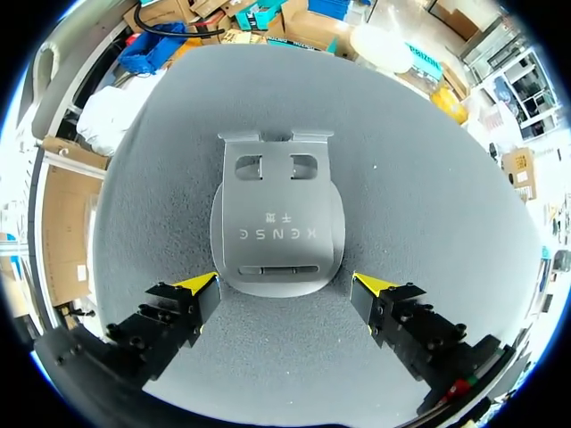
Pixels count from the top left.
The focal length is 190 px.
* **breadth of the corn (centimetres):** Not in frame.
